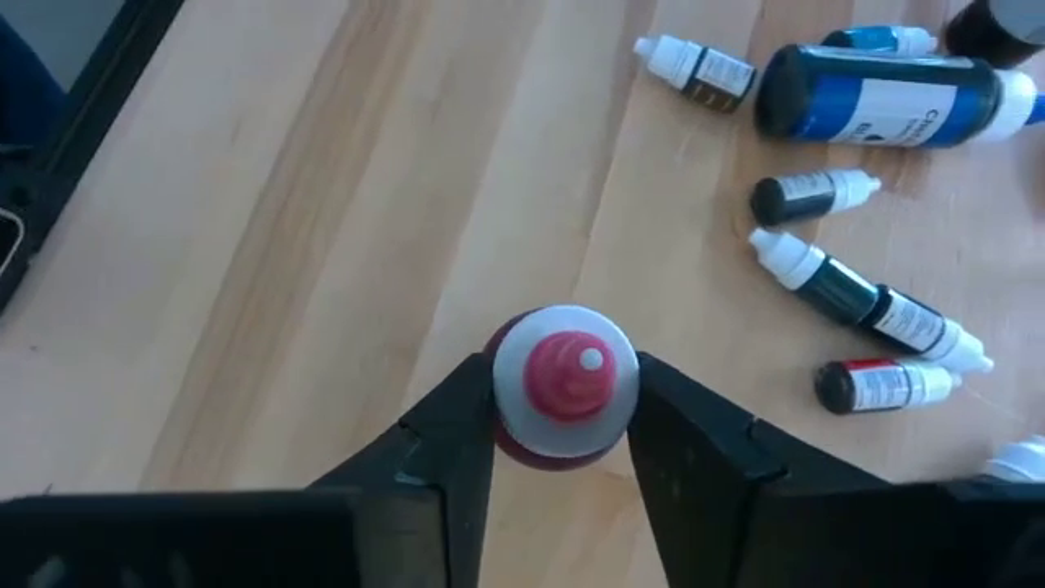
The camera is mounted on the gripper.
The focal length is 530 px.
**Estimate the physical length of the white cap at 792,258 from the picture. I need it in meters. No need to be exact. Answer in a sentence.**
Based on the photo, the length of the white cap at 792,258 is estimated at 0.02 m.

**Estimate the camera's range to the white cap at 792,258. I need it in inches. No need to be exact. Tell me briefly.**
The white cap at 792,258 sits 8 in from the camera.

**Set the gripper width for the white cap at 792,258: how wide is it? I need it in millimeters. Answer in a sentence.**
The width across the white cap at 792,258 works out to 15 mm.

